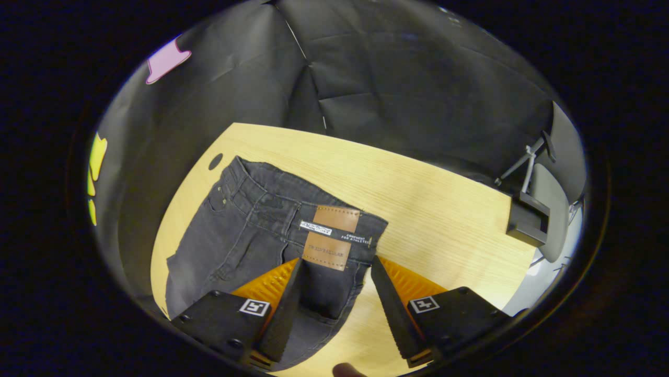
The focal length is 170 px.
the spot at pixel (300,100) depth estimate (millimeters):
583
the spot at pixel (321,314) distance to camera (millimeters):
121
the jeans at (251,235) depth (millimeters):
186
